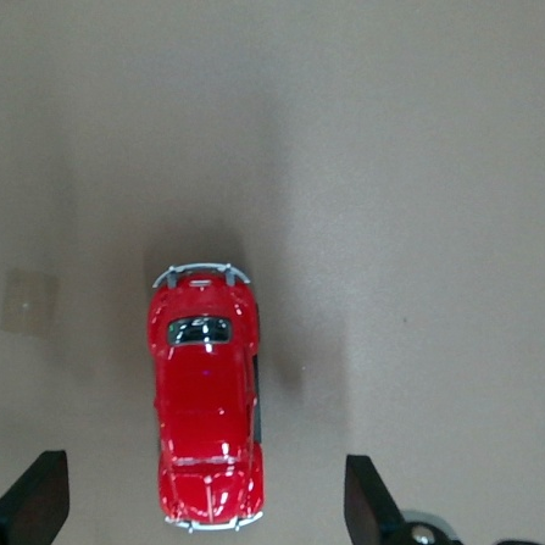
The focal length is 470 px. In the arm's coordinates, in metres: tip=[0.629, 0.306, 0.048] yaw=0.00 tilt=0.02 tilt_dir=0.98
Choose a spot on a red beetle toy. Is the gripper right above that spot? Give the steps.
Red beetle toy: pixel (205, 400)
Going straight down, the gripper lands at: (212, 449)
Offset right in the image ~ -0.002 m
Offset up in the image ~ 0.019 m
Image right, in the arm's axes = (cos(yaw), sin(yaw)) = (cos(0.00), sin(0.00)) = (1.000, 0.000)
Image up, in the arm's axes = (-sin(yaw), cos(yaw)) = (0.000, 1.000)
Move = offset right * image right + offset up * image up = -0.002 * (1.000, 0.000) + 0.019 * (0.000, 1.000) = (-0.002, 0.019) m
Target = tip + move = (0.629, 0.306) + (-0.002, 0.019) = (0.627, 0.325) m
Length of the move = sqrt((-0.002)**2 + 0.019**2) = 0.019 m
Lined up (within 0.02 m)? 0.019 < 0.02, so yes
